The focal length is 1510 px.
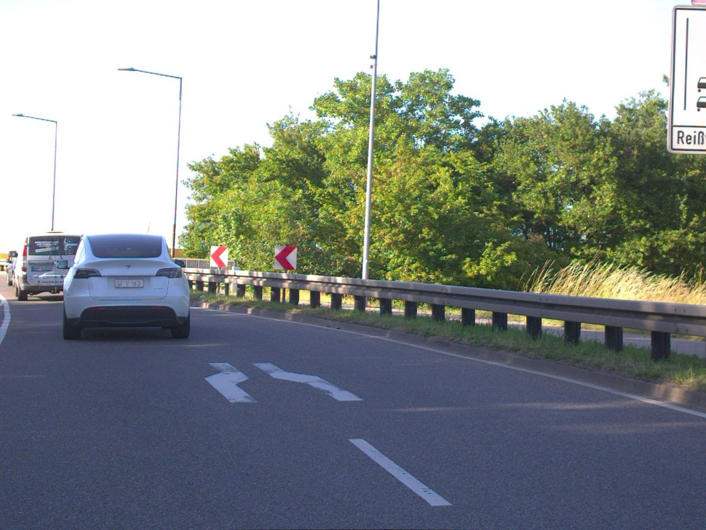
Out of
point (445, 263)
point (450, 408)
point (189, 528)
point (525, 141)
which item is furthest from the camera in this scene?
point (525, 141)

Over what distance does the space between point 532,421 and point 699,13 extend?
580cm

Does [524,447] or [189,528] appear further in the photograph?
[524,447]

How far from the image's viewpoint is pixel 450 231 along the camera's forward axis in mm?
48395

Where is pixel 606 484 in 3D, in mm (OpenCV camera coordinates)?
(1583, 1359, 9448)

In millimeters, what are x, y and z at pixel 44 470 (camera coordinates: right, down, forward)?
(-2052, 1355, 10058)

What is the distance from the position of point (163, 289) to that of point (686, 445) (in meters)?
12.1

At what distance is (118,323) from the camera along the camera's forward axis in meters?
22.0

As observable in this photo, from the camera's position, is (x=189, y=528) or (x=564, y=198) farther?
(x=564, y=198)

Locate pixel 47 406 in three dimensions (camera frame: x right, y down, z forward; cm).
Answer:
(-280, 130, 1388)

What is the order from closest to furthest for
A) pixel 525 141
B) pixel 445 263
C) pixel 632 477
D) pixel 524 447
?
1. pixel 632 477
2. pixel 524 447
3. pixel 445 263
4. pixel 525 141

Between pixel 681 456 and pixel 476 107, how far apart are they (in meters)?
52.0

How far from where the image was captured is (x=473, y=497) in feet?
29.4

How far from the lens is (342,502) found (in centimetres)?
885

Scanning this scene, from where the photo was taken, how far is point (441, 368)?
18.7 metres

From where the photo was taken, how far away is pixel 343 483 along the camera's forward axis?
9.46m

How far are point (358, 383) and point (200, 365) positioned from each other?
3168 mm

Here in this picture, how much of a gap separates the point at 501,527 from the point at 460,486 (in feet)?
4.47

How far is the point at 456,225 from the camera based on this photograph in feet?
160

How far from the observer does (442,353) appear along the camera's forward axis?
21.1 m

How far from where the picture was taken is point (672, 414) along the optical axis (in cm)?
1349

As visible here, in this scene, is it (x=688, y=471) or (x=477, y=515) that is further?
(x=688, y=471)

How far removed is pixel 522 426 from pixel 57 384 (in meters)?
5.84
